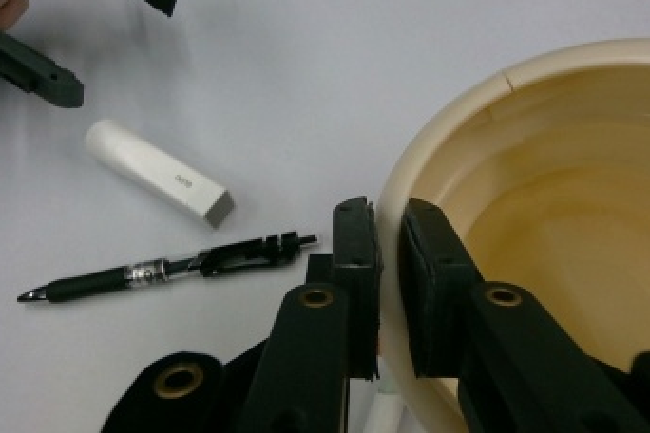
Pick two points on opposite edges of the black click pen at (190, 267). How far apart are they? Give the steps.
True size ≈ 14.5 cm
Edge pixels: (20, 301), (316, 242)
Size in pixels = √((316 - 20)² + (301 - 242)²) = 302 px
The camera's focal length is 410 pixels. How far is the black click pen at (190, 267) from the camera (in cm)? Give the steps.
Distance = focal length × true size / size in pixels = 410 × 14.5 / 302 = 19.7 cm
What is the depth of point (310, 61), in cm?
27.3
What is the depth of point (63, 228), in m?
0.22
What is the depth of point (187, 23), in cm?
29.7
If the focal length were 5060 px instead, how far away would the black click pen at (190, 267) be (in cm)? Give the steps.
Distance = focal length × true size / size in pixels = 5060 × 14.5 / 302 = 242.9 cm
